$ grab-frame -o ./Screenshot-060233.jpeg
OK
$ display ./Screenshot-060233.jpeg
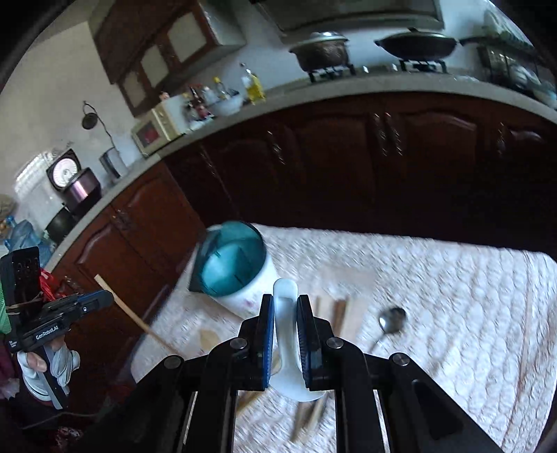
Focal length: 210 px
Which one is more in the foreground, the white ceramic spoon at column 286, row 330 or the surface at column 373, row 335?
the white ceramic spoon at column 286, row 330
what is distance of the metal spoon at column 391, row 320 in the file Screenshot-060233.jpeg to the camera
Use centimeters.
27.1 cm
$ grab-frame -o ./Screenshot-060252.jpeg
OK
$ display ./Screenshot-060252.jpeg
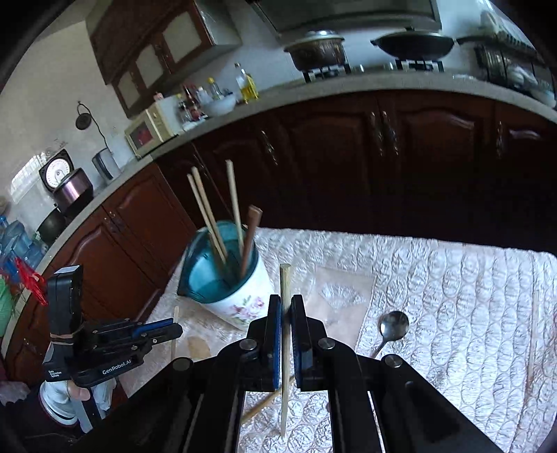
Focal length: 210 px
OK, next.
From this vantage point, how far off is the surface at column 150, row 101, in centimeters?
111.5 cm
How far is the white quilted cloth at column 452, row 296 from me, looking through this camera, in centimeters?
22.2 cm
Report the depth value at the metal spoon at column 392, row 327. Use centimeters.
24.7 cm
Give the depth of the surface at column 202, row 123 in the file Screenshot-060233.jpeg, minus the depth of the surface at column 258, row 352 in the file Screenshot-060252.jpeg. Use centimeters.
88.1 cm
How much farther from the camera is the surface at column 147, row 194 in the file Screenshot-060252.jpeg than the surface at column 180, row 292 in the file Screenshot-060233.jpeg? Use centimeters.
55.1 cm
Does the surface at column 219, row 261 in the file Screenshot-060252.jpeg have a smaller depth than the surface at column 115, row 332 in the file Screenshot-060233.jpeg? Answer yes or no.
yes
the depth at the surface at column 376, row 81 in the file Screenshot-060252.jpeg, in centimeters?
42.1 cm
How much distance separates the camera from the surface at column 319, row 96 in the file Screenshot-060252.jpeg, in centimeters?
52.8 cm
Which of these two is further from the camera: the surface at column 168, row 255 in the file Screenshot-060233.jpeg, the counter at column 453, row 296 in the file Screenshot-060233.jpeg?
the surface at column 168, row 255 in the file Screenshot-060233.jpeg
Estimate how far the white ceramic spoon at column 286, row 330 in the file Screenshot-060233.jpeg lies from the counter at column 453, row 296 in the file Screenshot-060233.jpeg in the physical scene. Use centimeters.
27.7 cm
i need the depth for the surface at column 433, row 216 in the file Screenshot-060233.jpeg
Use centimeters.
68.0 cm
